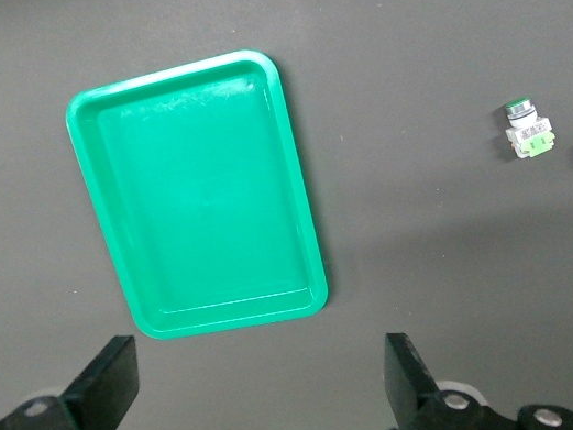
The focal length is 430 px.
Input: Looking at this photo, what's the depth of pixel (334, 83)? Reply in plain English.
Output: Around 0.493 m.
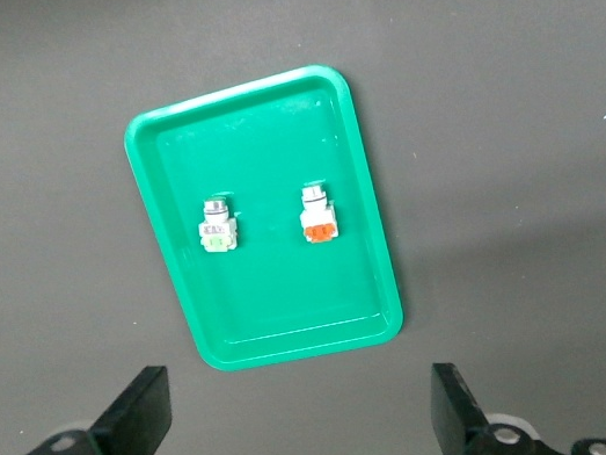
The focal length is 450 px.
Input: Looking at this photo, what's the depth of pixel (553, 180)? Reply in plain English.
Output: Around 0.488 m.
